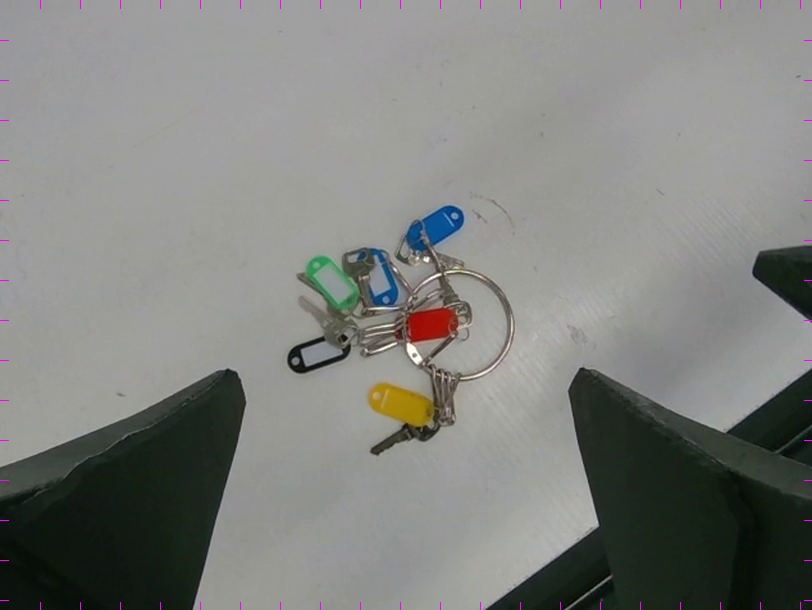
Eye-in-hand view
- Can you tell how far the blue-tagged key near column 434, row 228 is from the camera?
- The blue-tagged key near column 434, row 228 sits about 42.8 centimetres away.
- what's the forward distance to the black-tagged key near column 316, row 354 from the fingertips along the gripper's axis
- Roughly 16.1 centimetres.
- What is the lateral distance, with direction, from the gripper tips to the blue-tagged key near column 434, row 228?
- Around 1.5 centimetres right.
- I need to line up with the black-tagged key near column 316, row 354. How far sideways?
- 7.3 centimetres left, roughly.
